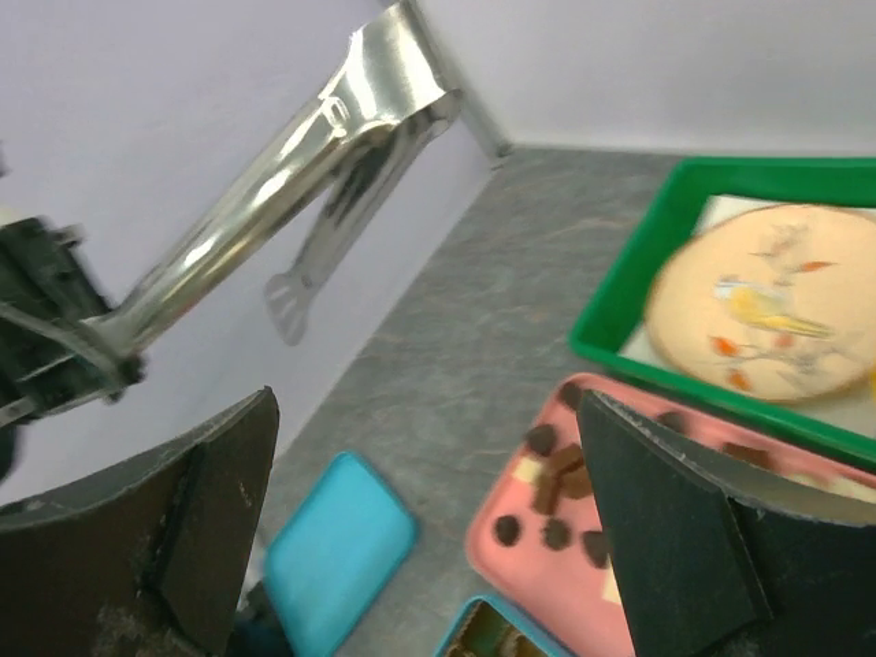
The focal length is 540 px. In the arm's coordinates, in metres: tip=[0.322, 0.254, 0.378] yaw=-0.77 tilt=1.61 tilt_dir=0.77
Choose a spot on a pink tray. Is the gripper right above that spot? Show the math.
Pink tray: pixel (555, 585)
Spot straight below the gripper: (718, 651)
Gap right in the picture ~ -0.114 m
Gap up in the picture ~ 0.065 m
Picture right, in the arm's axes = (cos(yaw), sin(yaw)) = (cos(-0.77), sin(-0.77)) = (0.718, -0.696)
Picture up, in the arm's axes = (-sin(yaw), cos(yaw)) = (0.696, 0.718)
Move = gap right * picture right + gap up * picture up = -0.114 * (0.718, -0.696) + 0.065 * (0.696, 0.718) = (-0.037, 0.126) m
New position = tip + move = (0.322, 0.254) + (-0.037, 0.126) = (0.285, 0.380) m
Distance to move = sqrt((-0.037)**2 + 0.126**2) = 0.131 m
Lined up (within 0.02 m)? 0.131 >= 0.02, so no
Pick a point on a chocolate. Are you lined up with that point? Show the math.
Chocolate: pixel (539, 438)
Spot straight below the gripper: (718, 651)
Gap right in the picture ~ -0.098 m
Gap up in the picture ~ 0.196 m
Picture right, in the arm's axes = (cos(yaw), sin(yaw)) = (cos(-0.77), sin(-0.77)) = (0.718, -0.696)
Picture up, in the arm's axes = (-sin(yaw), cos(yaw)) = (0.696, 0.718)
Move = gap right * picture right + gap up * picture up = -0.098 * (0.718, -0.696) + 0.196 * (0.696, 0.718) = (0.066, 0.209) m
New position = tip + move = (0.322, 0.254) + (0.066, 0.209) = (0.388, 0.463) m
Distance to move = sqrt(0.066**2 + 0.209**2) = 0.219 m
Lined up (within 0.02 m)? 0.219 >= 0.02, so no
